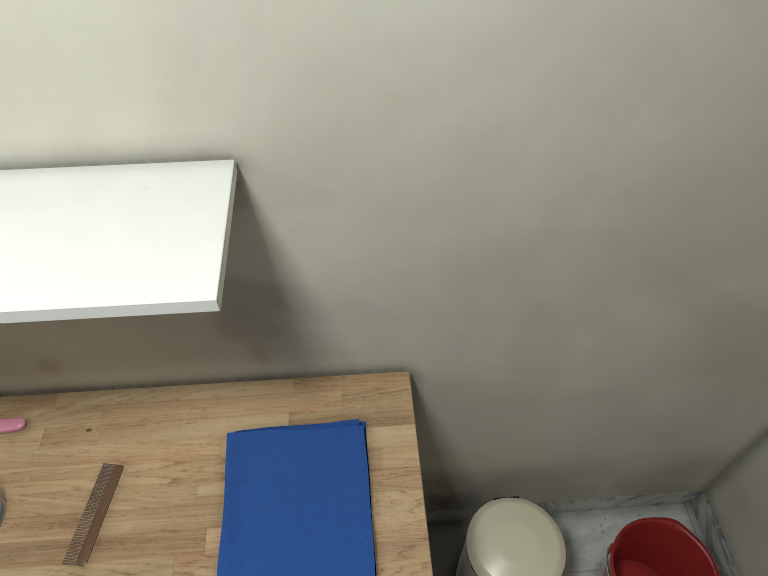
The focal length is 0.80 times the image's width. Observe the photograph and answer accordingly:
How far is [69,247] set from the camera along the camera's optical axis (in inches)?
28.19

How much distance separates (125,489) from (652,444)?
4.201 ft

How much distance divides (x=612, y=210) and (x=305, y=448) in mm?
665

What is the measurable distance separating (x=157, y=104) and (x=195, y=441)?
0.654 m

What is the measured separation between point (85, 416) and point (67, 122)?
0.646 meters

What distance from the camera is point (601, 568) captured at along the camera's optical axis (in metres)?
1.871

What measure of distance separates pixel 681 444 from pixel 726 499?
0.342m

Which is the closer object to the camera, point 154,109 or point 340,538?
point 154,109

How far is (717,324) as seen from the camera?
1212mm

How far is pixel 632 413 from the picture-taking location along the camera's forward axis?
1480 mm

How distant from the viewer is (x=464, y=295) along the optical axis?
1.083 metres

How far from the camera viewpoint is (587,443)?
1.593m

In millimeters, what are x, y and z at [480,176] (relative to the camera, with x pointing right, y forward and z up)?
(137, 876, 158)

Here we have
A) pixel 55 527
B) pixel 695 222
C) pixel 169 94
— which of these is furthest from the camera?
pixel 55 527

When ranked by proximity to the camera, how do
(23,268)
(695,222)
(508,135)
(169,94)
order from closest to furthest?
1. (23,268)
2. (169,94)
3. (508,135)
4. (695,222)

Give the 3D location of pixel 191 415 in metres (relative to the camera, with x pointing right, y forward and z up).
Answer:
(-0.370, 1.189, -0.245)

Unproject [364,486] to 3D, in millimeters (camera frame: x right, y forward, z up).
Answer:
(-34, 1076, -345)

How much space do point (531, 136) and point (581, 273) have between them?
324 millimetres

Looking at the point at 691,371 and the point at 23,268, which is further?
the point at 691,371

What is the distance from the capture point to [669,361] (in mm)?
1307

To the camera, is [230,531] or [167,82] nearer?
[167,82]

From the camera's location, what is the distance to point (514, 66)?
747 mm

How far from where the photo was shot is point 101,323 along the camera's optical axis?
1.069 meters
